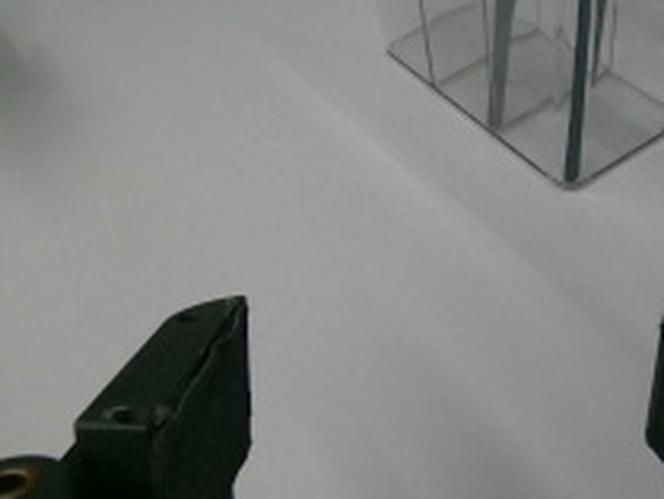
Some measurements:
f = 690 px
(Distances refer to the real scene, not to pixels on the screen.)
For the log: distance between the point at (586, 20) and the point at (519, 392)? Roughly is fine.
Approximately 107 mm.

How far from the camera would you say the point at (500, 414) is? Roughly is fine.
Approximately 193 mm.

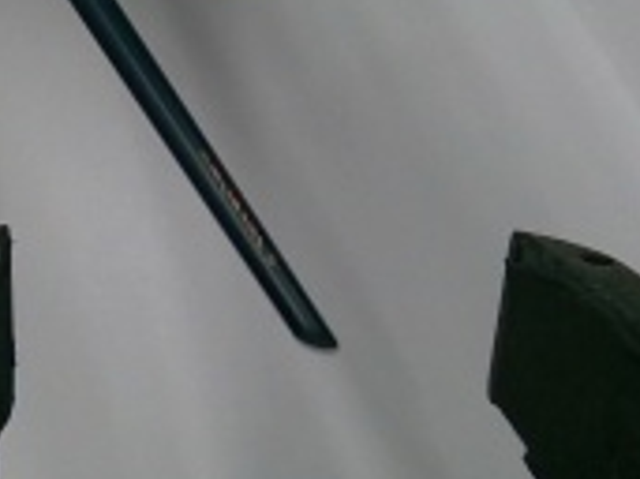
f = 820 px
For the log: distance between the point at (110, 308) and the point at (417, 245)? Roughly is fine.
Approximately 87 mm.

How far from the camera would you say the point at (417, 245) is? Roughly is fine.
Approximately 235 mm.

